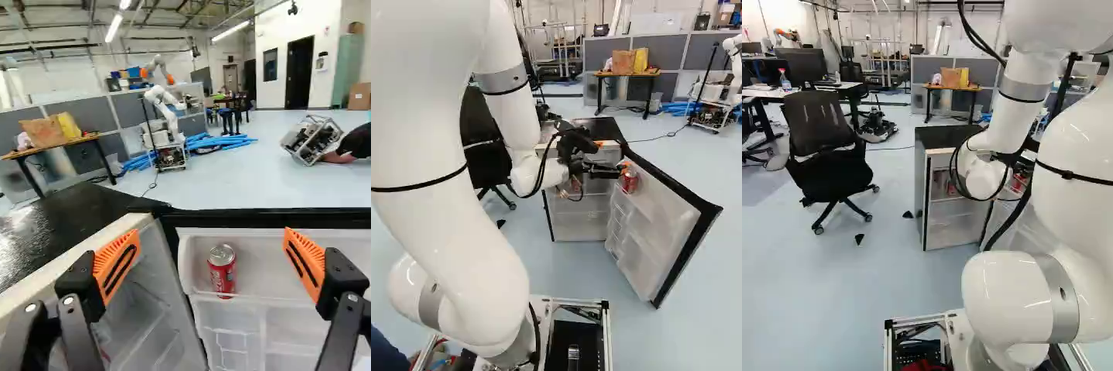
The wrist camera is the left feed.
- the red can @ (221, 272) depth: 0.33 metres
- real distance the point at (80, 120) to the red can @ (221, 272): 3.12 metres
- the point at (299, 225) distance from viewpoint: 0.29 metres
